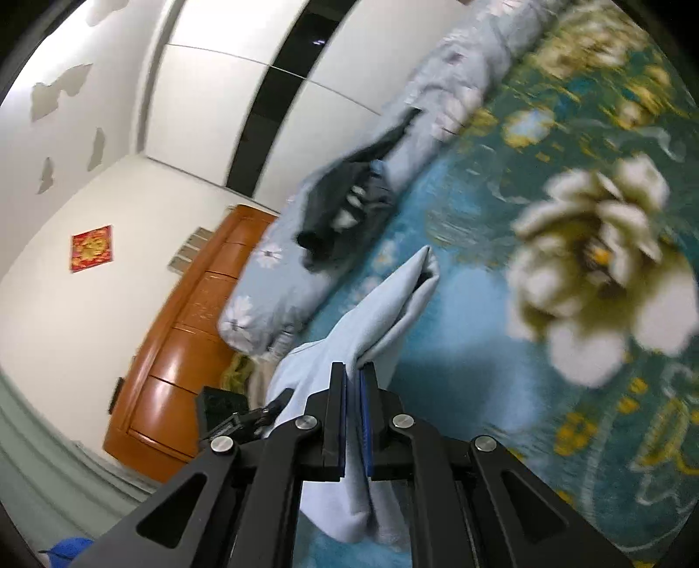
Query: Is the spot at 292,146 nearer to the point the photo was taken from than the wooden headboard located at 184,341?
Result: no
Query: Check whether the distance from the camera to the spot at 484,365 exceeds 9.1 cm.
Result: yes
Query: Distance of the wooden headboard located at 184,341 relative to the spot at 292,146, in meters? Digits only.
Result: 1.438
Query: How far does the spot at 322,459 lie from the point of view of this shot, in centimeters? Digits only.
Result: 6.6
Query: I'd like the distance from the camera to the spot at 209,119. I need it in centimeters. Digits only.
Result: 145.2
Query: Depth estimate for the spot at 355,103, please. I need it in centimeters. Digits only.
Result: 136.5
